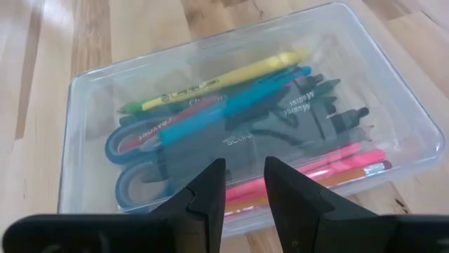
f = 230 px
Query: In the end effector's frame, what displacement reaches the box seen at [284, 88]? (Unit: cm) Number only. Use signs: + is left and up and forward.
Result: [-3.7, 2.1, 9.0]
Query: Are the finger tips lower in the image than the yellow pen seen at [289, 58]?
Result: yes
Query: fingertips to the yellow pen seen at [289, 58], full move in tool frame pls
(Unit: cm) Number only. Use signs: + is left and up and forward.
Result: [-4.4, 4.3, 11.1]
